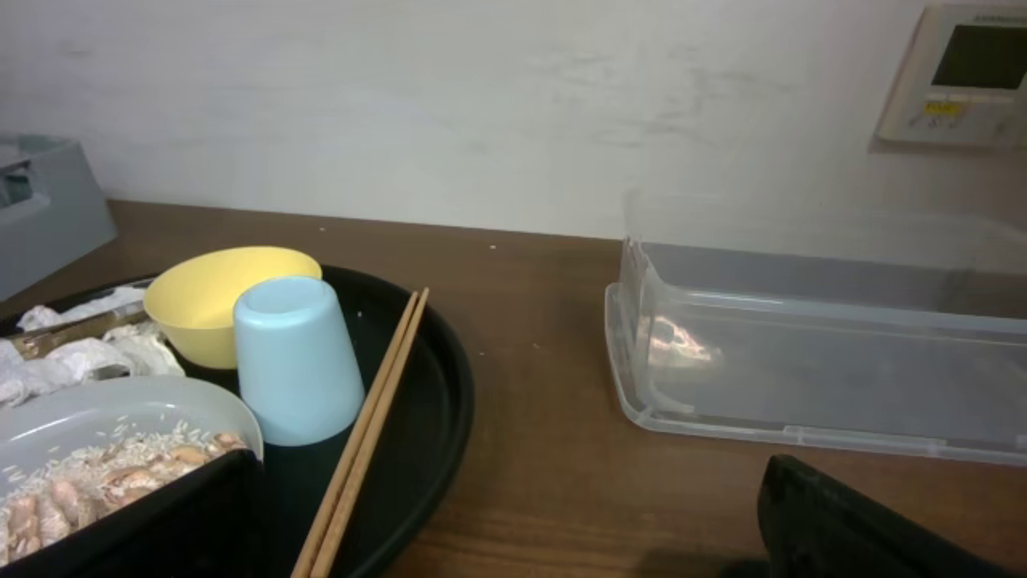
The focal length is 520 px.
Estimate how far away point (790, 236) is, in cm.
45.3
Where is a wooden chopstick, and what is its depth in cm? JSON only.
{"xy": [326, 508], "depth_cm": 26.9}
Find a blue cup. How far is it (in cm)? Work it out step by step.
Pixel: (300, 386)
Edge pixels: (271, 279), (316, 440)
Apparent size = sqrt((316 - 271)**2 + (440 - 279)**2) = 167 px
True size ~ 10.1 cm
Distance from the camera = focal length * true size / apparent size = 520 * 10.1 / 167 = 31.4 cm
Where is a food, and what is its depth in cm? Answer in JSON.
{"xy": [87, 484], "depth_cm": 27.2}
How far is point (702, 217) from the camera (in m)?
0.442
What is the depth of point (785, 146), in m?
0.549
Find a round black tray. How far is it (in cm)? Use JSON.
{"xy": [426, 432], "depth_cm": 33.2}
